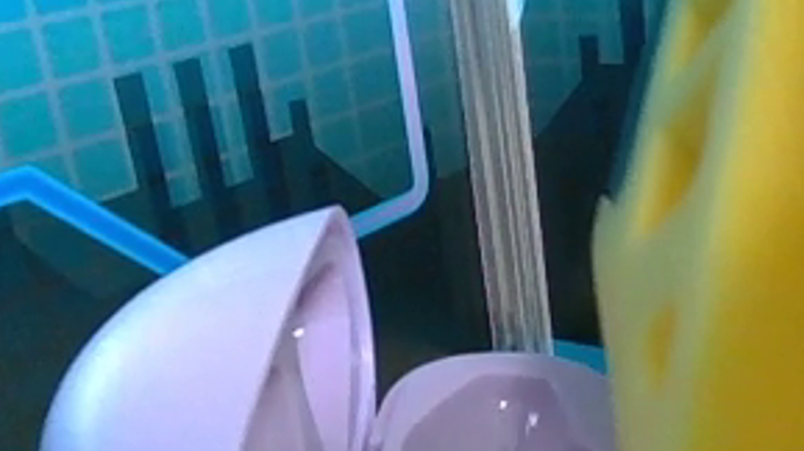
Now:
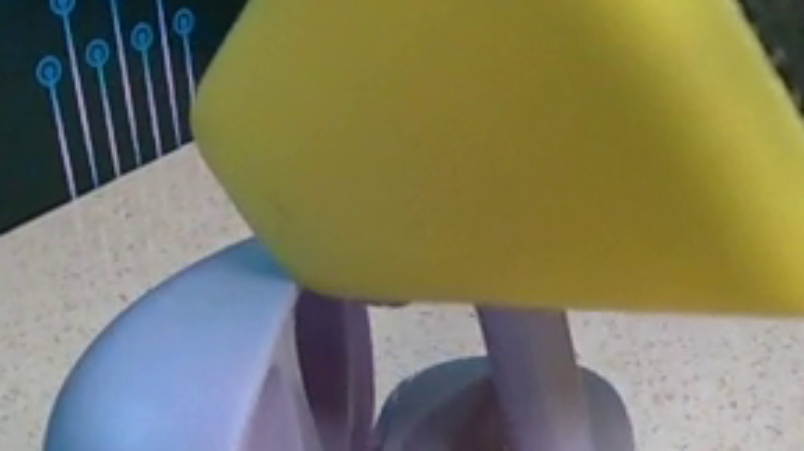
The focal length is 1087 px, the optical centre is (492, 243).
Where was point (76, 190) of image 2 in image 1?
out of view
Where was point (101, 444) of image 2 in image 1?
moved
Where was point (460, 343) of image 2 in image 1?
out of view
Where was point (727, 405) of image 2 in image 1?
out of view
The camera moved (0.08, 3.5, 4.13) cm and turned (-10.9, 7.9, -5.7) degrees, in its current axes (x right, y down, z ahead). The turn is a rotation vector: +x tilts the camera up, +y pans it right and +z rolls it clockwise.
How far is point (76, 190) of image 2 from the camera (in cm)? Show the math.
Same point in image 1: out of view, so can't triangulate
Depth ≈ 69.3 cm
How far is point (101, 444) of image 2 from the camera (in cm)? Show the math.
Same point in image 1: it moved, so can't triangulate
Depth ≈ 5.7 cm
